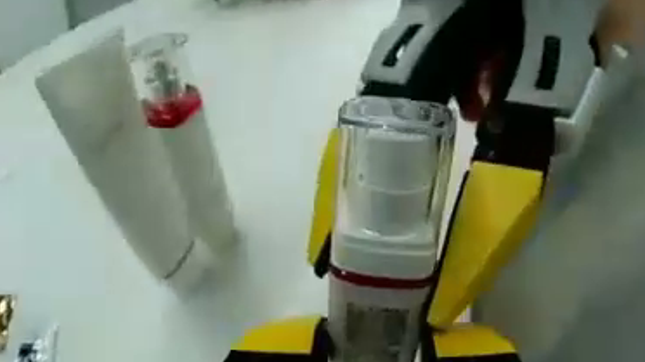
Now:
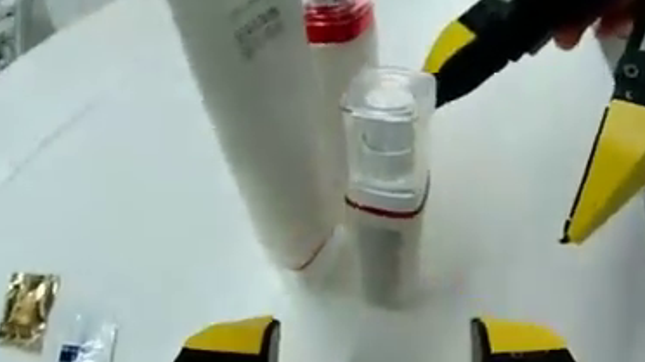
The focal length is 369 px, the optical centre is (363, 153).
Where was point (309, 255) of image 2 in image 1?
[173, 267]
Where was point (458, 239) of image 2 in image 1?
[294, 257]
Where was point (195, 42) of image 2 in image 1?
[76, 147]
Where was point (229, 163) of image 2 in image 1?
[109, 208]
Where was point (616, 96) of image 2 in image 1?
moved
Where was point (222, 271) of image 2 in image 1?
[128, 283]
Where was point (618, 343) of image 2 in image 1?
hidden
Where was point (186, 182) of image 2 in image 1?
[105, 219]
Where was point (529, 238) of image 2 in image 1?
hidden
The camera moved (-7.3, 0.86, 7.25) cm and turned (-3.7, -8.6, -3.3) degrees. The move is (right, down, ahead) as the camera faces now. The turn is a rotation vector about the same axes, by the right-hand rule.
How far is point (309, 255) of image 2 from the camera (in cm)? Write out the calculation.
Same point in image 1: (173, 267)
Lens distortion: too large to triangulate
Depth by eye ≈ 16.4 cm
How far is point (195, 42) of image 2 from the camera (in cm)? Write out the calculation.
Same point in image 1: (76, 147)
Lens distortion: too large to triangulate
Depth by eye ≈ 8.6 cm
